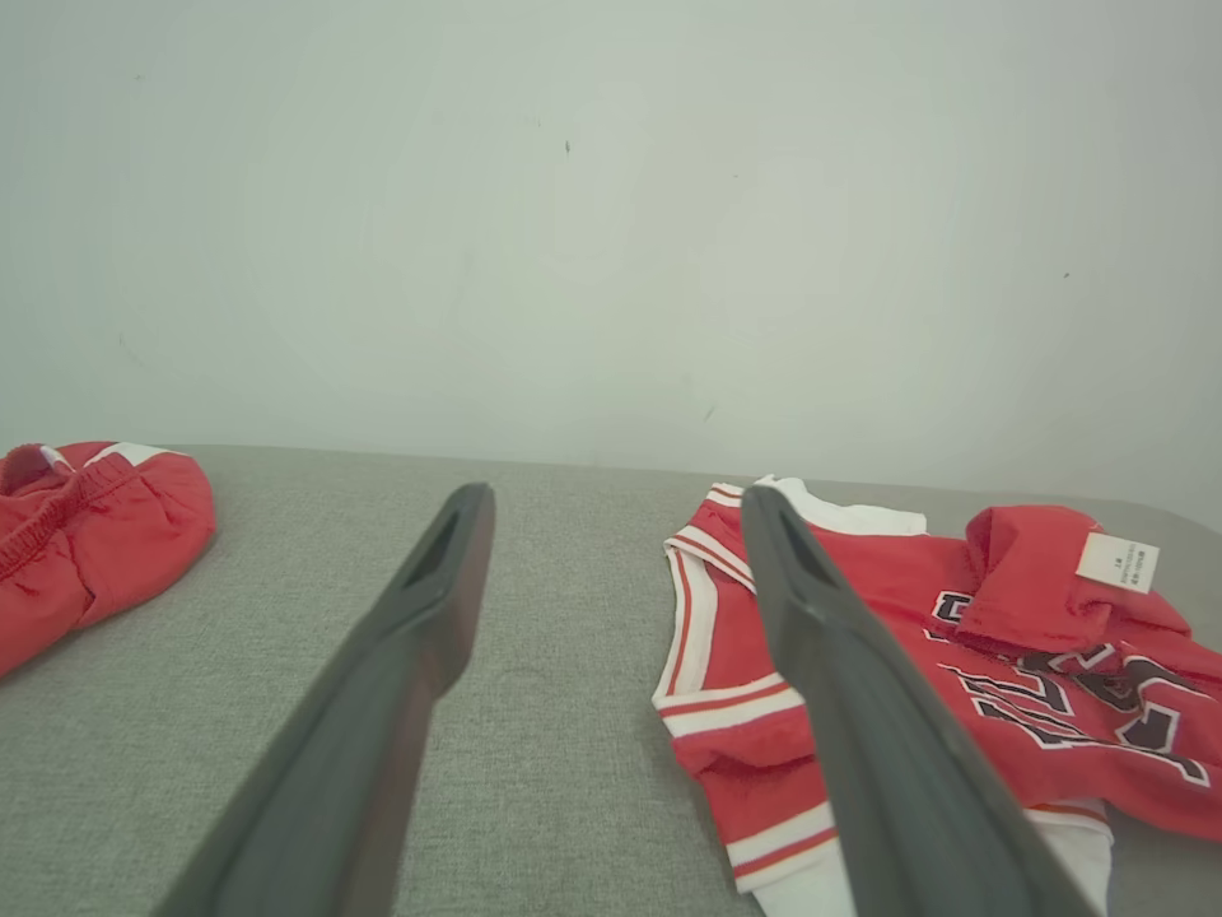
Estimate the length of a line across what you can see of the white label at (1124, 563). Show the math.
Physical size ≈ 3.4 cm
Opposite edges: (1084, 553), (1152, 570)
Size in the image = √((1152 - 1084)² + (570 - 553)²) = 70 px
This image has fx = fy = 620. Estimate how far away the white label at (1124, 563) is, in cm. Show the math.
Depth = focal length · physical size / size in the image = 620 · 3.4 / 70 = 30.1 cm
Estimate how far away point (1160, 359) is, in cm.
74.2
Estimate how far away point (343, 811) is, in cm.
5.8
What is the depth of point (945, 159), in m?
0.620
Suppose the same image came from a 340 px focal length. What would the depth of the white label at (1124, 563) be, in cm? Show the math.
Depth = focal length · physical size / size in the image = 340 · 3.4 / 70 = 16.5 cm
